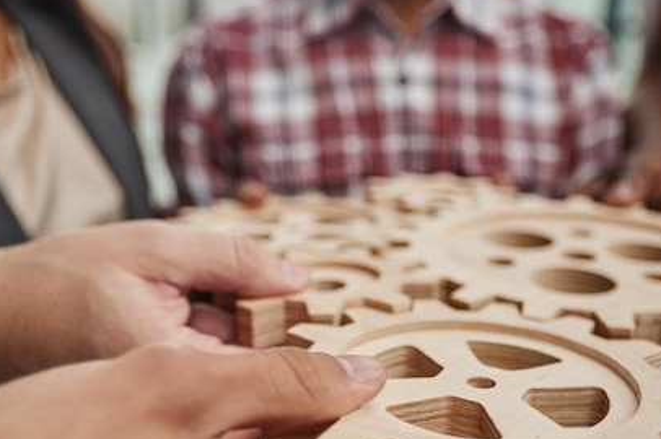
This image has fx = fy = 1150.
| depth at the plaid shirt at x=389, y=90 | 44 inches. |
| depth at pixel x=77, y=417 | 19 inches. |
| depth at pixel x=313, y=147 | 44 inches. |
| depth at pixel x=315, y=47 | 45 inches. |
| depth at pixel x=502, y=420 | 21 inches. |
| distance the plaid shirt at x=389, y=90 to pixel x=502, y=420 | 25 inches. |
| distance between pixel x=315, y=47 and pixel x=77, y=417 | 28 inches. |
